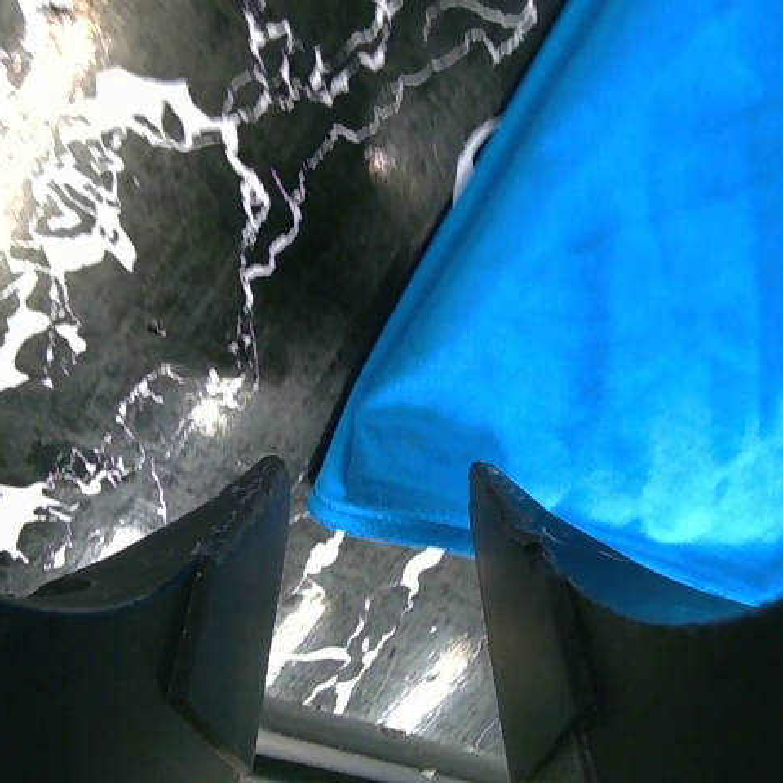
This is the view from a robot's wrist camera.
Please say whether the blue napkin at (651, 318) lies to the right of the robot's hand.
yes
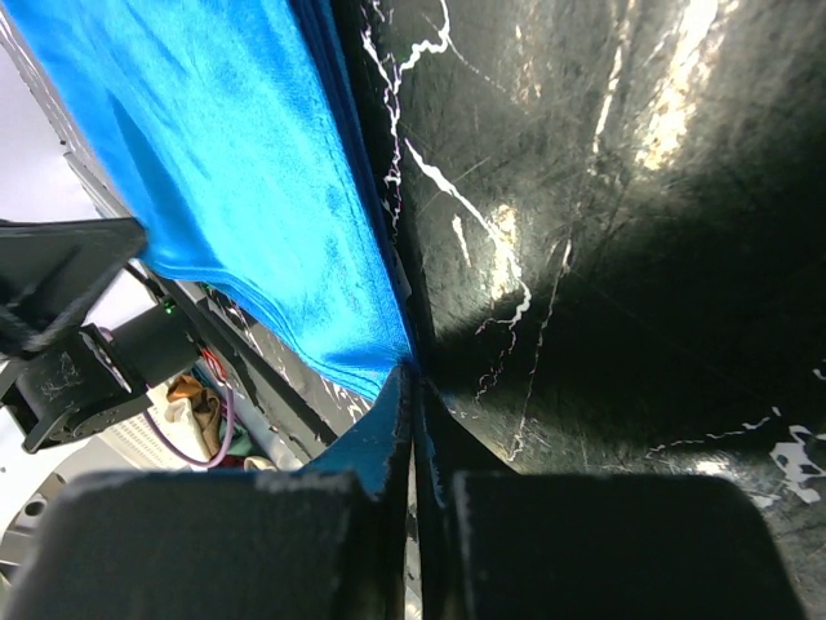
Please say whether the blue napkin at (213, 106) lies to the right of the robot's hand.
no
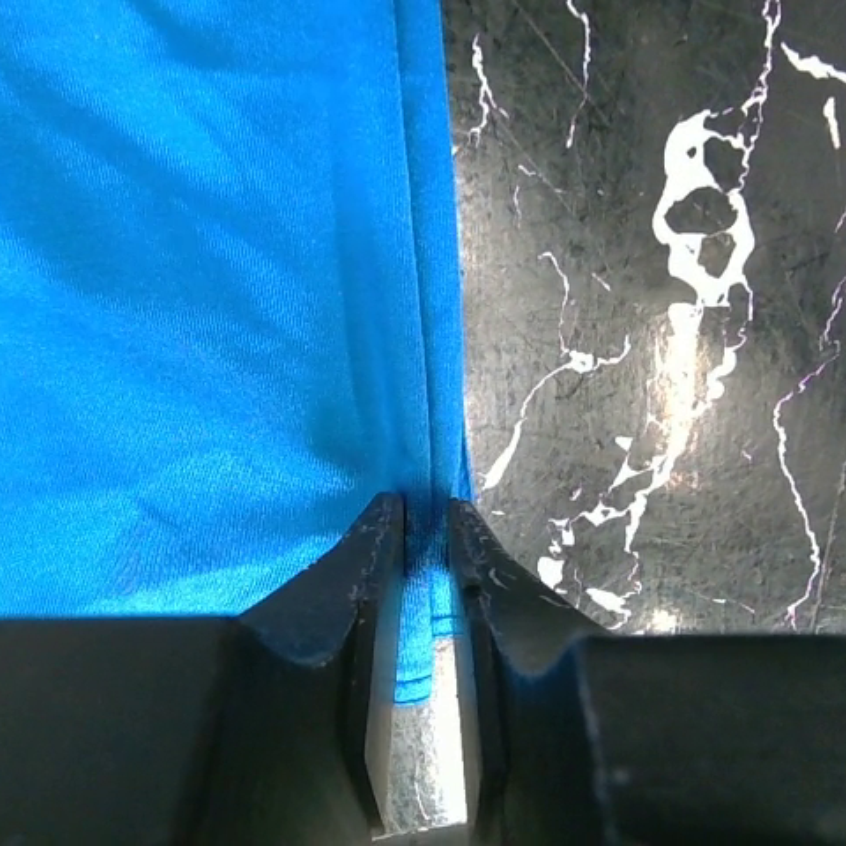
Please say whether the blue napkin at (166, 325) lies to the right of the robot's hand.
no
